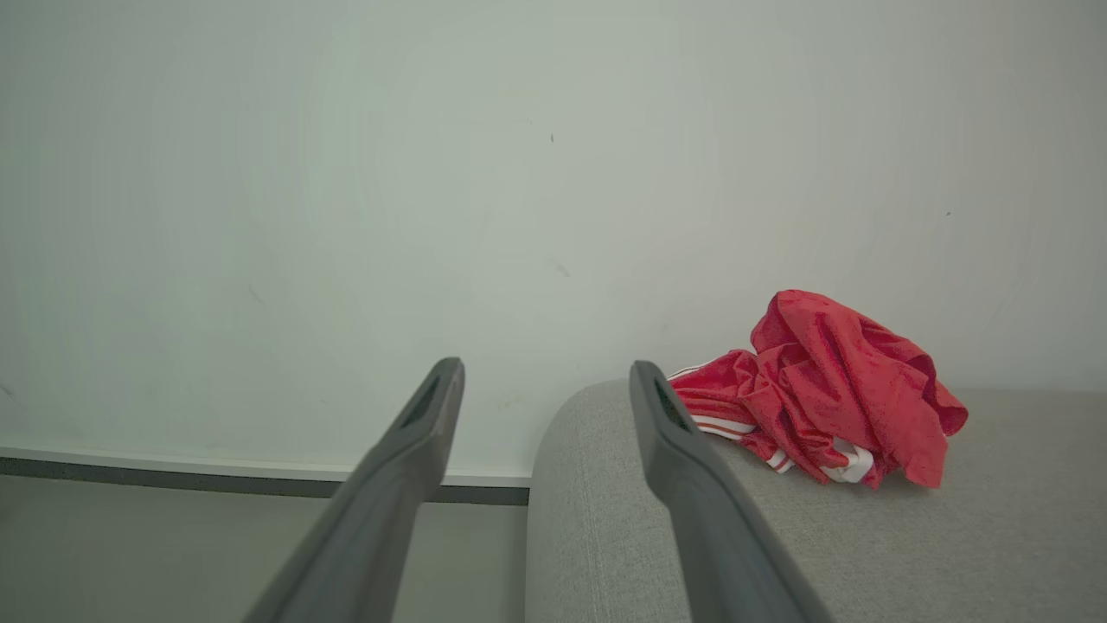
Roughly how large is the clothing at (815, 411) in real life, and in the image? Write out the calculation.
Actual span ≈ 13.7 cm
Edges: (783, 472), (866, 318)
Span in pixels = √((866 − 783)² + (472 − 318)²) = 175 px
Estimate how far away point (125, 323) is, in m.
0.604
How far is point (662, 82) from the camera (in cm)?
49.3
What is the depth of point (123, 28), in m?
0.455
